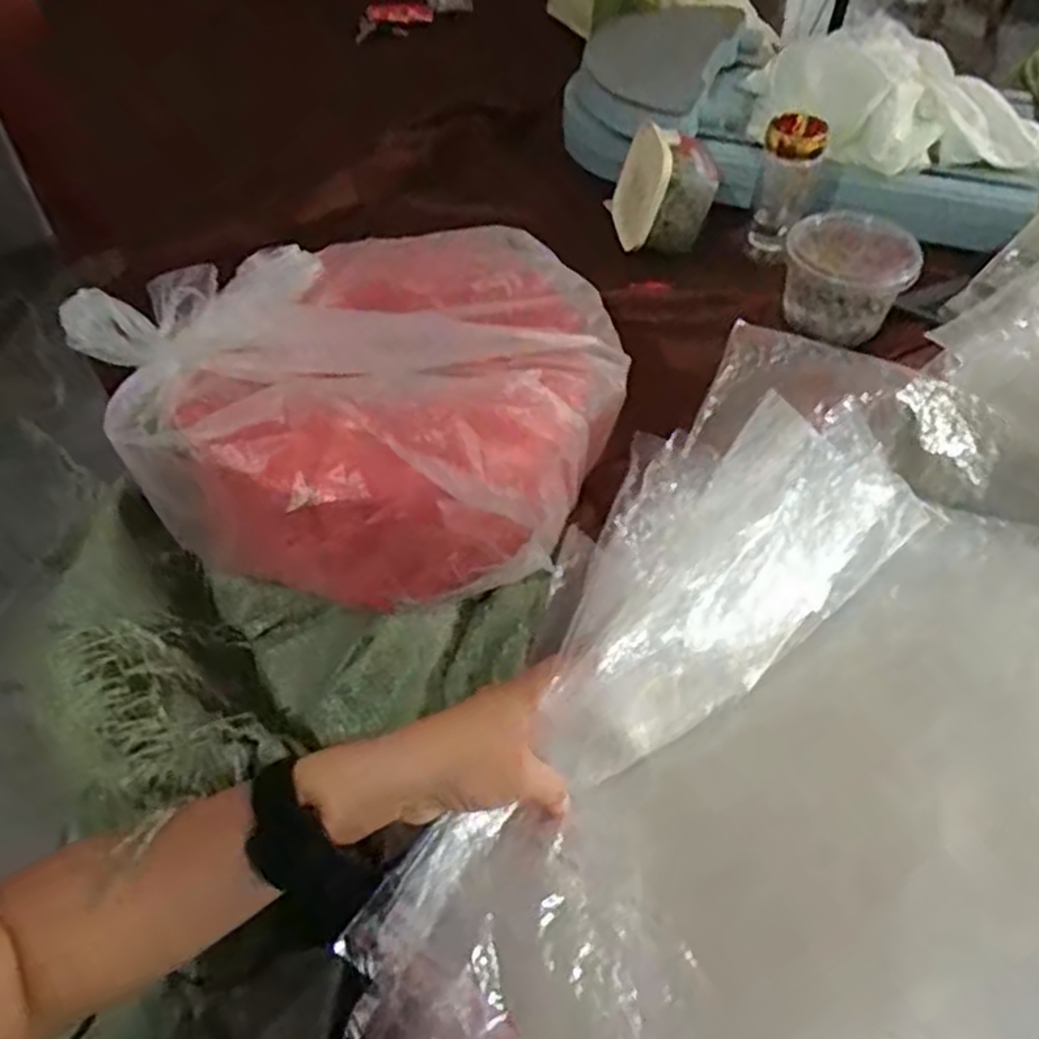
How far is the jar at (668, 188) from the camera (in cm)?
84.0
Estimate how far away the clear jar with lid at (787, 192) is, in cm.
81.4
